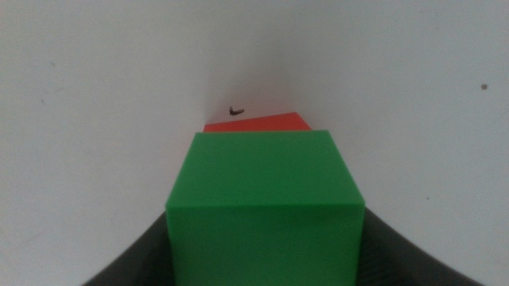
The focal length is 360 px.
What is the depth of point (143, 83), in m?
0.181
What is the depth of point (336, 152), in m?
0.141
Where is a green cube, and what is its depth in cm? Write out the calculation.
Position in the image: (266, 202)
Opposite edges: (166, 208), (363, 208)
Span in the image = 363 - 166 = 197 px
Real span ~ 5.6 cm
Depth = focal length * real span / span in the image = 360 * 5.6 / 197 = 10.2 cm
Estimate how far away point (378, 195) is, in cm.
20.4
